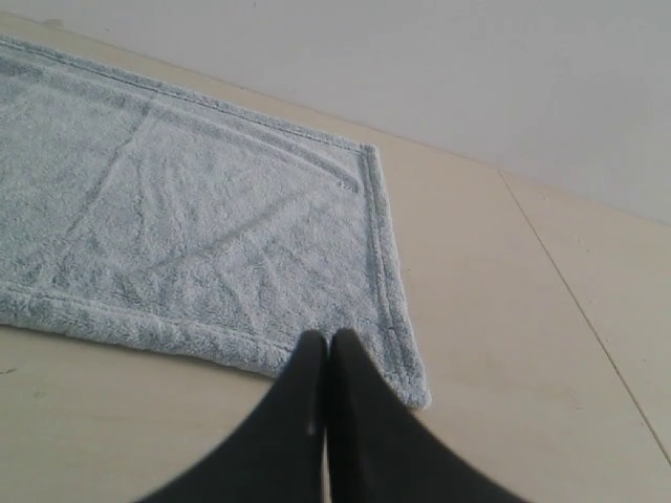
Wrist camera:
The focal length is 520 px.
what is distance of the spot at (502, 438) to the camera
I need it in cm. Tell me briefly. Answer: Estimated at 35cm.
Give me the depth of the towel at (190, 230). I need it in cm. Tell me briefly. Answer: The depth is 40cm.
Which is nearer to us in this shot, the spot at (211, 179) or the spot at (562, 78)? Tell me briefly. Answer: The spot at (211, 179), by the look of it.
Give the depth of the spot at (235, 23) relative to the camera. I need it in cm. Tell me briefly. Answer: Roughly 60cm from the viewpoint.
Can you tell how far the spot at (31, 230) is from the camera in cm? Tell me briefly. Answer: Looks like 34cm.
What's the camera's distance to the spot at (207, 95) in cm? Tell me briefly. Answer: The camera is 58cm from the spot at (207, 95).
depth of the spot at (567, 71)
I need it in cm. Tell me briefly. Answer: The camera is 63cm from the spot at (567, 71).
